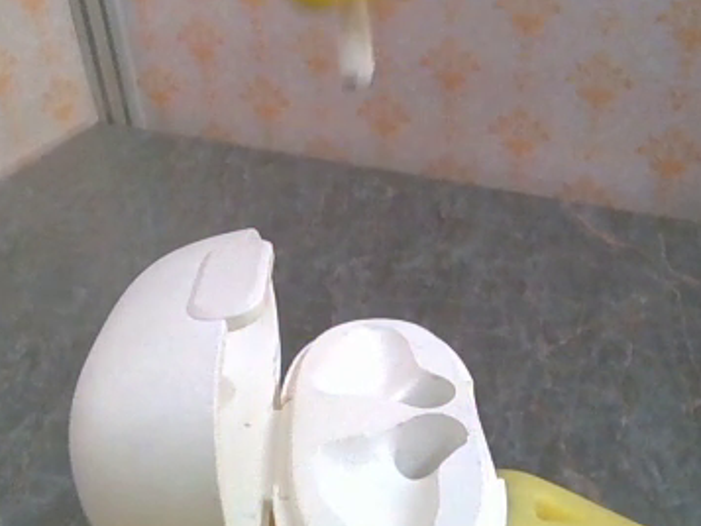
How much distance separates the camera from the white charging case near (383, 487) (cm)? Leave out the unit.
6.9
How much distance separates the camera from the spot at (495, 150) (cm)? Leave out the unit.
76.5
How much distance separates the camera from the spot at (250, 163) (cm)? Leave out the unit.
79.4
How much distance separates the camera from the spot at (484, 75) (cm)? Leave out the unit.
72.8
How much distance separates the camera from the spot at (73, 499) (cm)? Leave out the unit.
45.4
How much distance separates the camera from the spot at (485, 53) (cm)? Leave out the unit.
71.6
